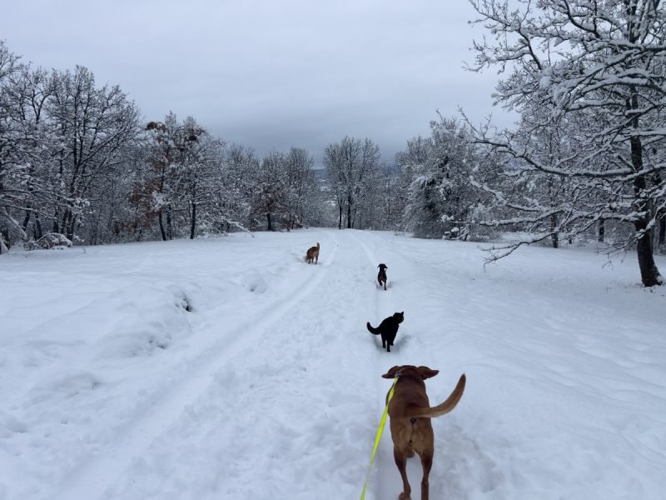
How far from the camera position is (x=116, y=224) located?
88.6ft

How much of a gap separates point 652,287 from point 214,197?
2493cm

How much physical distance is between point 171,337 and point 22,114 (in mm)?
16032

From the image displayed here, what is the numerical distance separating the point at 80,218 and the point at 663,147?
90.9ft

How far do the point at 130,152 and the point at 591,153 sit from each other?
3070 cm

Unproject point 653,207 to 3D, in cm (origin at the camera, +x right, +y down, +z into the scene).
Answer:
(910, -119, 892)

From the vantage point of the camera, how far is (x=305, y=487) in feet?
9.65

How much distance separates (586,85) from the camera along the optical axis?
6.54 meters

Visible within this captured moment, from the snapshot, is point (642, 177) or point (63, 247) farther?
point (63, 247)

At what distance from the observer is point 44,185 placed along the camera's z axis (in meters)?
14.0

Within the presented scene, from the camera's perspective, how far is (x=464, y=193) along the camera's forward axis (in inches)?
1179

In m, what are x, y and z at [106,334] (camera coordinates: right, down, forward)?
(-3.71, 1.39, 5.16)

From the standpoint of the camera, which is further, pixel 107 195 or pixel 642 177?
pixel 107 195

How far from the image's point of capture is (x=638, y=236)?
791 cm

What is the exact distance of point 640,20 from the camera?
6930 millimetres

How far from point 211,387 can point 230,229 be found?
138 feet

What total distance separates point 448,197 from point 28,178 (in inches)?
1149

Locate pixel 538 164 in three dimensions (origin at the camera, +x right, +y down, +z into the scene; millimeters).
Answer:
(5518, -2294, 8461)

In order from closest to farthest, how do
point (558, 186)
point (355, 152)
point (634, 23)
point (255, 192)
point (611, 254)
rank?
point (634, 23) → point (558, 186) → point (611, 254) → point (255, 192) → point (355, 152)

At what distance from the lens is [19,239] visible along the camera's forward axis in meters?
21.8

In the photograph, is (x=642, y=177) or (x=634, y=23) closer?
(x=634, y=23)

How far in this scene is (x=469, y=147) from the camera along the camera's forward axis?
9.50 meters

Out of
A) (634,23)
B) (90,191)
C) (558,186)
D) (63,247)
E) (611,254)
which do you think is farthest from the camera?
(90,191)
